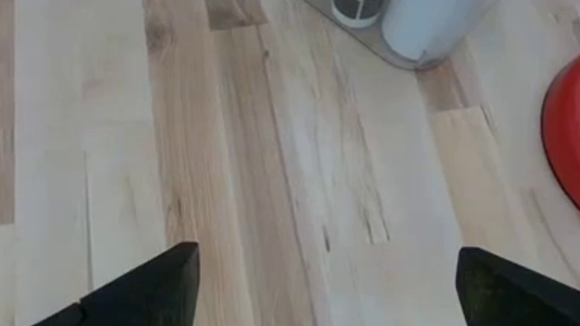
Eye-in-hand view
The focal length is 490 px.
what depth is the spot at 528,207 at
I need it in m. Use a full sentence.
The camera sees the spot at 528,207 at a depth of 0.302 metres.

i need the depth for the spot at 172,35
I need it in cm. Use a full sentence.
Relative to the camera, the spot at 172,35 sits at a depth of 33.4 centimetres.

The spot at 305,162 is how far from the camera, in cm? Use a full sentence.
The estimated depth of the spot at 305,162 from the camera is 30.6 centimetres.

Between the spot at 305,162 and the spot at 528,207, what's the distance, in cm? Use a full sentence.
The segment joining the spot at 305,162 and the spot at 528,207 has a length of 14.2 centimetres.

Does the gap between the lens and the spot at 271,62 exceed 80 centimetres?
No

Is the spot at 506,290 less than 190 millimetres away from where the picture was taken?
Yes

